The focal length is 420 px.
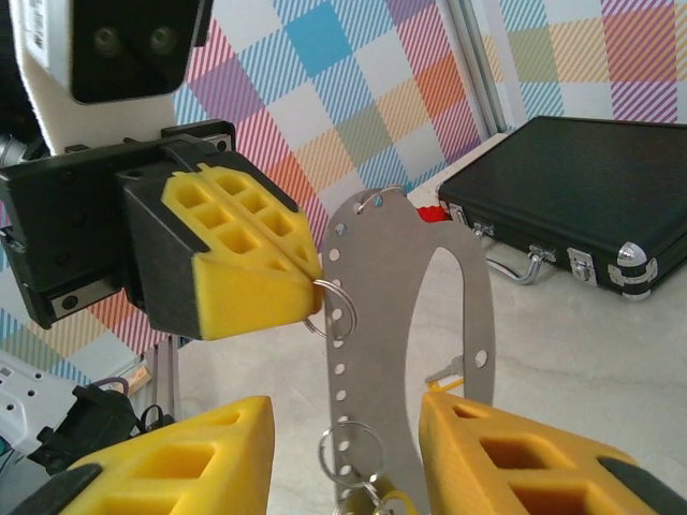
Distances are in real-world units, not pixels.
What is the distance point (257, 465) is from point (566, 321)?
16.05 inches

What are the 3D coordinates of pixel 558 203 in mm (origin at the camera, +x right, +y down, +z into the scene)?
(235, -60, 448)

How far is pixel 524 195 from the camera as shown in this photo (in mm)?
487

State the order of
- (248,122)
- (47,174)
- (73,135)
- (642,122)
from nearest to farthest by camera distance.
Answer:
(47,174)
(73,135)
(642,122)
(248,122)

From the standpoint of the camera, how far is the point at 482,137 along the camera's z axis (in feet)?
2.808

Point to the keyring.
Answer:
[335,308]

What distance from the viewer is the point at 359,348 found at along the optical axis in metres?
0.140

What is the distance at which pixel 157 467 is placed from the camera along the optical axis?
0.231 ft

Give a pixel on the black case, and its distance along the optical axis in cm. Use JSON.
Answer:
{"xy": [569, 188], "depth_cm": 45.8}

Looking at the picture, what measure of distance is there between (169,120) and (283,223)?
0.074 m

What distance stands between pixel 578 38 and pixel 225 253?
0.661m

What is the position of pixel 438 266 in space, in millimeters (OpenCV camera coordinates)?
(134, 10, 568)

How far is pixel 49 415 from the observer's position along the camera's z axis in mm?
406

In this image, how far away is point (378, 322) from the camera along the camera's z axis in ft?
0.469

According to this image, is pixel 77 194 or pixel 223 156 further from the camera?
pixel 223 156

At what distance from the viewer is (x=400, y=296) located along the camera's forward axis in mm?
148

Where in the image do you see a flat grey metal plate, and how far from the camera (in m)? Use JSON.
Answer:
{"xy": [349, 263], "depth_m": 0.143}

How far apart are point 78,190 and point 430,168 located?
2.525 ft

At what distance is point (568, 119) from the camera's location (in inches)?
22.61

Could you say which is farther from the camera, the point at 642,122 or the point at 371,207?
the point at 642,122
